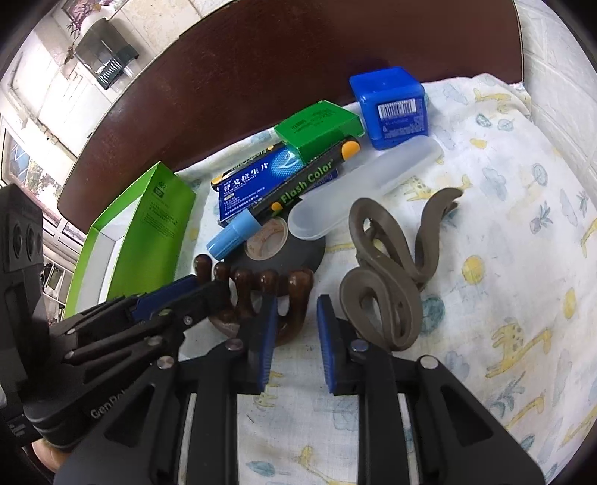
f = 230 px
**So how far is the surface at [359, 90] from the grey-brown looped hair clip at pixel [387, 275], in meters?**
roughly 0.138 meters

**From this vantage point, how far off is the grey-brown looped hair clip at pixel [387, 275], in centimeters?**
roughly 9.8 centimeters

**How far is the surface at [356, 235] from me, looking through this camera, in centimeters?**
roughly 10.9 centimeters

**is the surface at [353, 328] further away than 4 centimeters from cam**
yes

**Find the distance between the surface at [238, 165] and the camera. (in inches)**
roughly 8.9 inches

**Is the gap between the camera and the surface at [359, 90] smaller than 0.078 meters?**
no

